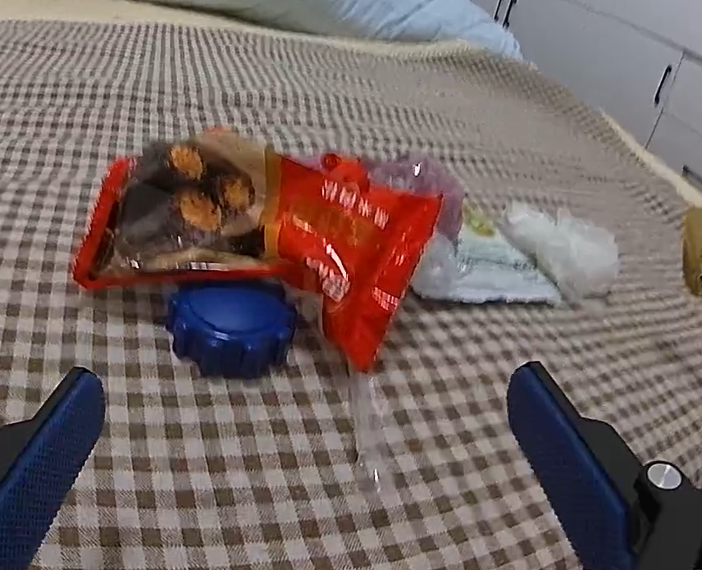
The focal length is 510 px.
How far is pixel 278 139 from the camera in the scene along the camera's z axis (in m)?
0.413

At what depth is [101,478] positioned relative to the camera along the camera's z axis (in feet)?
0.468

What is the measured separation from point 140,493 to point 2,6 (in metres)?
0.925

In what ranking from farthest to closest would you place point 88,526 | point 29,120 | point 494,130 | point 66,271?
1. point 494,130
2. point 29,120
3. point 66,271
4. point 88,526

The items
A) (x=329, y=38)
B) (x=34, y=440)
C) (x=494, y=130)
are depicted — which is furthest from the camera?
(x=329, y=38)

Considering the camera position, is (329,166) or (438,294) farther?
(438,294)

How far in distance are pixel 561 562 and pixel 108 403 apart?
0.604 feet

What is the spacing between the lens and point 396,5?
879 millimetres

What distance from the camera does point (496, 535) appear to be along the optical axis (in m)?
0.171

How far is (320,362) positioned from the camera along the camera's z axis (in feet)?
0.706

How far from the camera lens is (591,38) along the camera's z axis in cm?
143.3

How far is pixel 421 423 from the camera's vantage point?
205 millimetres

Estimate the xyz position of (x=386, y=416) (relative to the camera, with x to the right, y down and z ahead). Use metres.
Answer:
(0.015, 0.054, 0.203)

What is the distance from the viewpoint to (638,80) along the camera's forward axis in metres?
1.292

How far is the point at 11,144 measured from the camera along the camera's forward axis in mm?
291

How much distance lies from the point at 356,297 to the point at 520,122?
613 millimetres

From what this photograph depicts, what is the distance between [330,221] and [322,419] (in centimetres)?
8.1

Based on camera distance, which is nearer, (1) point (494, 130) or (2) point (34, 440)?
(2) point (34, 440)

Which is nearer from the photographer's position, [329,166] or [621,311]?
[329,166]

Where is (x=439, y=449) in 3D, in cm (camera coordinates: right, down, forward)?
(3.7, 6.7, 19.7)

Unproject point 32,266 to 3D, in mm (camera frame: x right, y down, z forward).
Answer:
(-145, -5, 198)

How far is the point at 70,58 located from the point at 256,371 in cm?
48.5

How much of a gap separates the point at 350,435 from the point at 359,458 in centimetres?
1.0
